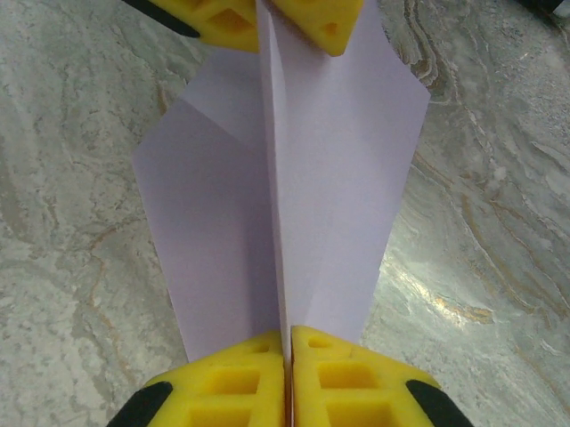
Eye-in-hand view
measured fingertip distance to the pale lilac paper plane at (291,253):
2.6 cm
